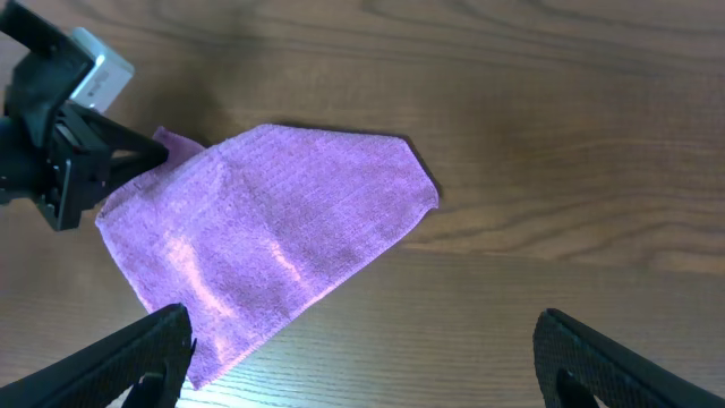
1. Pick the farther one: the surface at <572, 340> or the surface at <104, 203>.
Between the surface at <572, 340> and the surface at <104, 203>, the one lying at greater depth is the surface at <104, 203>.
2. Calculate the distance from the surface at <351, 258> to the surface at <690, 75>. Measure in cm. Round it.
The Euclidean distance from the surface at <351, 258> to the surface at <690, 75> measures 38 centimeters.
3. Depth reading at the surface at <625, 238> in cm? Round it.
From where the picture was taken, the surface at <625, 238> is about 33 centimeters away.
